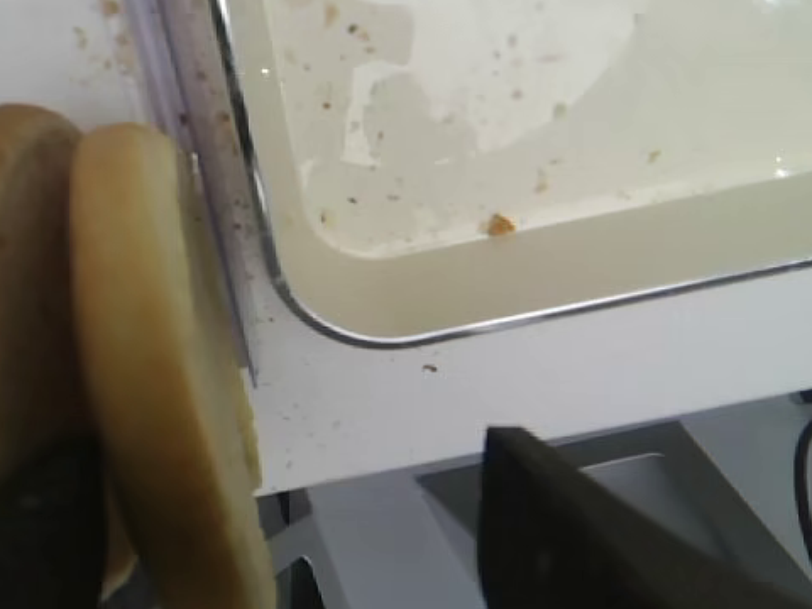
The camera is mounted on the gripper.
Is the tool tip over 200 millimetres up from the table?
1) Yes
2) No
2) No
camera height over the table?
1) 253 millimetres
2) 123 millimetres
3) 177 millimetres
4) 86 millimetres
3) 177 millimetres
